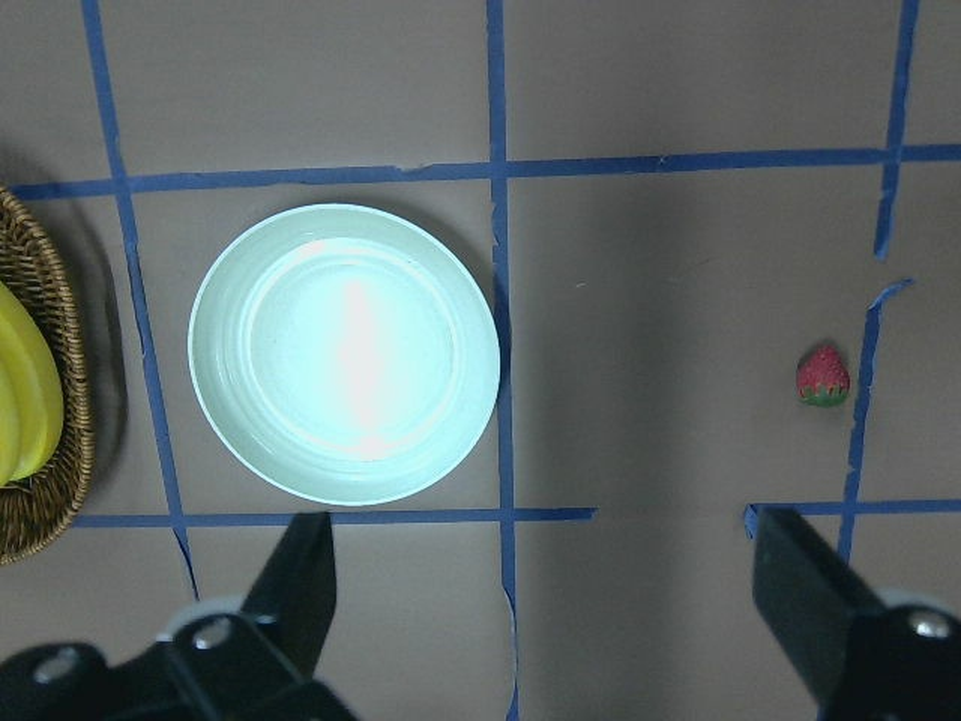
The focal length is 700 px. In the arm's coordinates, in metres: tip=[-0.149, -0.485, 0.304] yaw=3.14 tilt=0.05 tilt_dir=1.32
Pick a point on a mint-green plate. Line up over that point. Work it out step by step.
Mint-green plate: pixel (346, 356)
Where the gripper would land: (526, 299)
Error right in the image ≈ -0.120 m
Error up in the image ≈ -0.036 m
Image right, in the arm's axes = (cos(yaw), sin(yaw)) = (cos(3.14), sin(3.14)) = (-1.000, 0.002)
Image up, in the arm's axes = (-sin(yaw), cos(yaw)) = (-0.002, -1.000)
Move = error right · image right + error up · image up = -0.120 · (-1.000, 0.002) + (-0.036) · (-0.002, -1.000) = (0.120, 0.036) m
New position = tip + move = (-0.149, -0.485) + (0.120, 0.036) = (-0.029, -0.449) m
Distance to move = √(0.120² + 0.036²) = 0.125 m
Already lined up (within 0.02 m)? 0.125 ≥ 0.02, so no
